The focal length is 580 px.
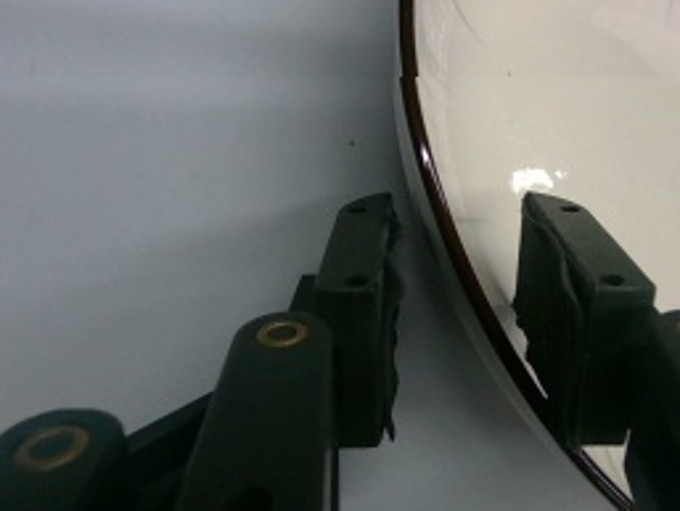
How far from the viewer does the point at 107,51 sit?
0.339 feet

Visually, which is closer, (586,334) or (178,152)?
(586,334)

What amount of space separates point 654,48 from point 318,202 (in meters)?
0.128

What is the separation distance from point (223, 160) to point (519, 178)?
0.065m

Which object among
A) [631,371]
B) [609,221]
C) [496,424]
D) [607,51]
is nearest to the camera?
[631,371]

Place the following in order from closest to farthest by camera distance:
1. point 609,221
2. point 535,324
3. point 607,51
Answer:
point 535,324 → point 609,221 → point 607,51

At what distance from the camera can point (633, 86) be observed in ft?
0.524

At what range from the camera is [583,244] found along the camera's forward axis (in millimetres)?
79

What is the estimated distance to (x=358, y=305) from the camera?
0.070 metres

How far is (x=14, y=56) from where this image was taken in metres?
0.097

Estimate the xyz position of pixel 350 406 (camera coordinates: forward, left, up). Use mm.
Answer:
(74, -2, -19)

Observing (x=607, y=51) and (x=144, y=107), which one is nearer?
(x=144, y=107)

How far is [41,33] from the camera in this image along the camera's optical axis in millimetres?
100

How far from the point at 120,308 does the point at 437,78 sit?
0.078 meters

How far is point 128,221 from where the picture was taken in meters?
0.095

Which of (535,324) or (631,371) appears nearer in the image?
(631,371)

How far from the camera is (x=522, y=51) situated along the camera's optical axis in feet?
0.469

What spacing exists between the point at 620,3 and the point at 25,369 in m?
0.172

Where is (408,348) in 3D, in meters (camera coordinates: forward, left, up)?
(0.108, -0.013, -0.018)

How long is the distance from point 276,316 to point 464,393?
0.053m

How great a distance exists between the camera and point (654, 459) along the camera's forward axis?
61 mm

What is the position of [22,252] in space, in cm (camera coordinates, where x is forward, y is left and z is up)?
(8.8, 4.4, 0.0)

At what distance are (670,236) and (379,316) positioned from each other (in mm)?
112
